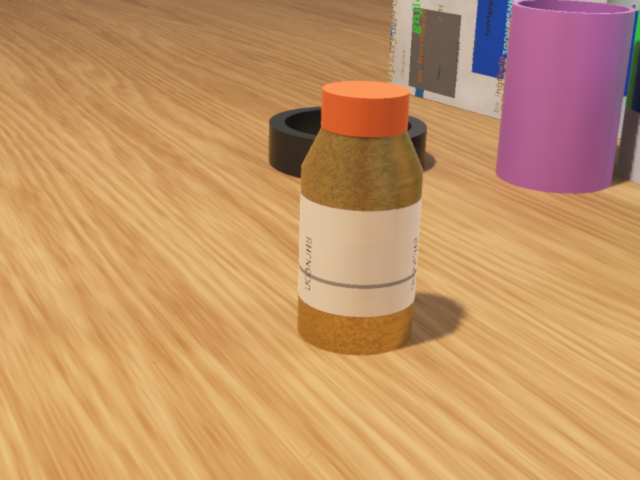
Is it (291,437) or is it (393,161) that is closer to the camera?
(291,437)

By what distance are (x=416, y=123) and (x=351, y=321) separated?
26.5 centimetres

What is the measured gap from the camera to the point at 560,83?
1.678ft

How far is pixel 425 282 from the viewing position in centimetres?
40.3

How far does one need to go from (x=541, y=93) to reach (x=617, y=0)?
13.8 centimetres

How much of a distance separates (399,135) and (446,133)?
0.340 m

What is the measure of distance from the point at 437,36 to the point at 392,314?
44.6 cm

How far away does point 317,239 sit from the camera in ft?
1.080

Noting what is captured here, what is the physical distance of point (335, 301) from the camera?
33.2cm

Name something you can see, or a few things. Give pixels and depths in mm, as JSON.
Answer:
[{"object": "bottle", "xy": [359, 222], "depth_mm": 321}]

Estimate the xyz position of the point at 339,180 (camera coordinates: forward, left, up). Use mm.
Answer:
(318, -6, 20)

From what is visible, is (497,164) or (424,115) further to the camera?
(424,115)

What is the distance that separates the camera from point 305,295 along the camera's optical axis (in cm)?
34.1

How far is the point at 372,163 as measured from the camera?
31.7 centimetres

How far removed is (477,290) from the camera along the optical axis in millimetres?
397

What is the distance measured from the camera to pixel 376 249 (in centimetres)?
32.4

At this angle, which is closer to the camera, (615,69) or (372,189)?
(372,189)

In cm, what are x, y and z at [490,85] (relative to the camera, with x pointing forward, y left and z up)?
(70.1, -12.5, 11.3)
